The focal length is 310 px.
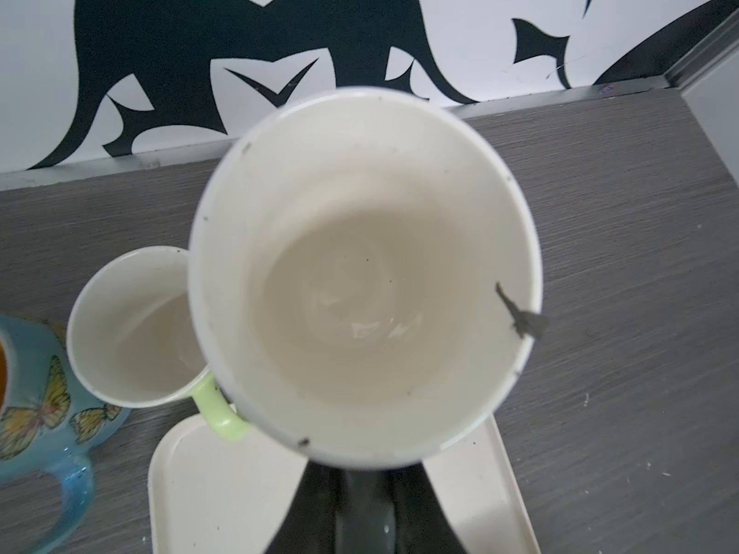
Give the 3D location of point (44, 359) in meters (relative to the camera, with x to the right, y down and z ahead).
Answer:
(-0.171, 0.040, 0.160)

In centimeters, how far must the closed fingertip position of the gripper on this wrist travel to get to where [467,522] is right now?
23.1

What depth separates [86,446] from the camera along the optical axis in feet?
0.676

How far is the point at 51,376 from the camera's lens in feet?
0.532

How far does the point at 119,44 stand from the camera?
0.756 feet

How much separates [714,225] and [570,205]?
0.192m

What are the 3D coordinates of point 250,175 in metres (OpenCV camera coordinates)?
(-0.030, -0.024, 0.076)

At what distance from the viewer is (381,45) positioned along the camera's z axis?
297mm

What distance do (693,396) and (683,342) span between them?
1.97 inches

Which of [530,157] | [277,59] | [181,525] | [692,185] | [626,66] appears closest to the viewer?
[181,525]

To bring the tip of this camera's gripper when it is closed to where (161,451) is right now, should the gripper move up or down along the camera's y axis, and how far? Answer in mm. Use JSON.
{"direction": "down", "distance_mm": 75}

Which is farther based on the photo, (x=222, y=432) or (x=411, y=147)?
(x=222, y=432)

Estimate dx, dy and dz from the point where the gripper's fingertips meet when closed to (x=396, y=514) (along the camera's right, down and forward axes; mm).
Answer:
(9, 2, -25)

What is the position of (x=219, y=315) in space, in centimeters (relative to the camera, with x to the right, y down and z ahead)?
(-3.4, 0.8, 7.0)

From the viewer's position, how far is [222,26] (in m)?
0.240

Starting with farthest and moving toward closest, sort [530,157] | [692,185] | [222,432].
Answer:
[692,185] > [530,157] > [222,432]

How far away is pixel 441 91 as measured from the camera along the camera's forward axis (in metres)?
0.373

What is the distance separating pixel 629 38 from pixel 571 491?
49.0 centimetres

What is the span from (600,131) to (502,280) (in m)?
0.450

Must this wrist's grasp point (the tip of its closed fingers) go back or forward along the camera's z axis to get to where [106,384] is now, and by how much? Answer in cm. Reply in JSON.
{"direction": "forward", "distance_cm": 6.6}

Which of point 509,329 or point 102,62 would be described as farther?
point 102,62

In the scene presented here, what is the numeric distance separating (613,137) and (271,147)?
1.607 feet

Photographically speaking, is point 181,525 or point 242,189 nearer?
point 242,189

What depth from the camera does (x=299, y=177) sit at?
9.1 centimetres

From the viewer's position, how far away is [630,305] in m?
0.339

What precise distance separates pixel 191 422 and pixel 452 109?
1.393ft

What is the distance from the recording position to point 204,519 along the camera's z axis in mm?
234
